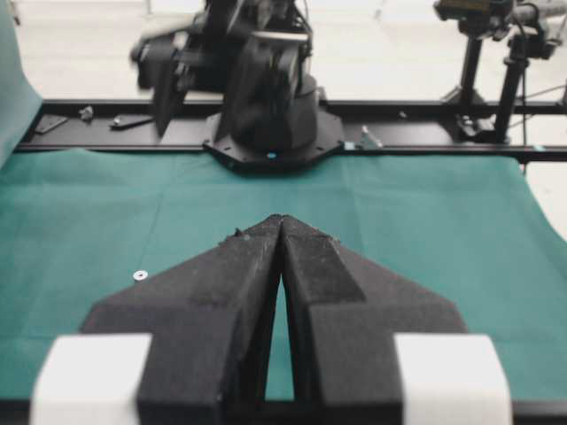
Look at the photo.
What's the as-the-crow-flies distance from the spot at pixel [222, 47] to the spot at pixel [347, 181] in cm? Roughly is fine. Answer: 29 cm.
Is the spot at pixel [128, 253] at less than 40 cm from the camera? Reply YES or NO. Answer: NO.
The spot at pixel [400, 299] — depth in cm? Roughly is fine. Answer: 7 cm.
